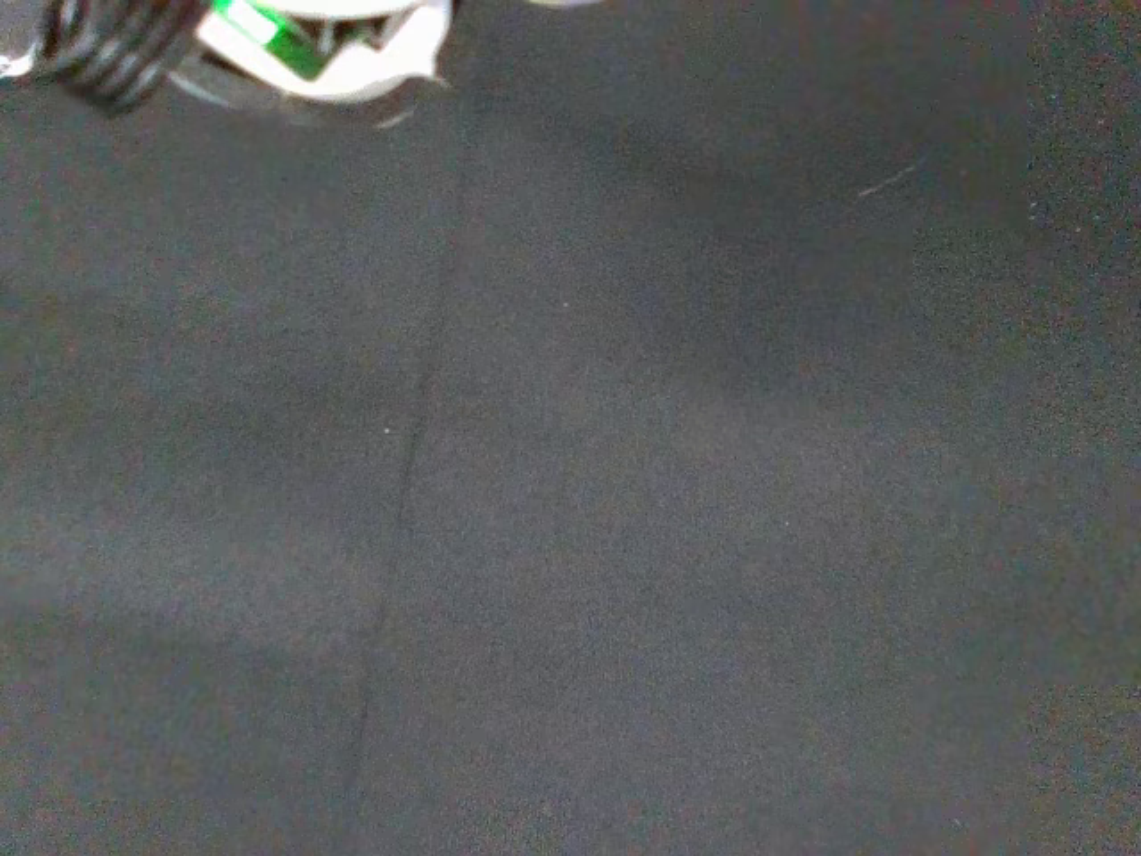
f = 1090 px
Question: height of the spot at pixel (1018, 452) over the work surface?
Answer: 0.0 centimetres

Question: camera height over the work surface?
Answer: 22.5 centimetres

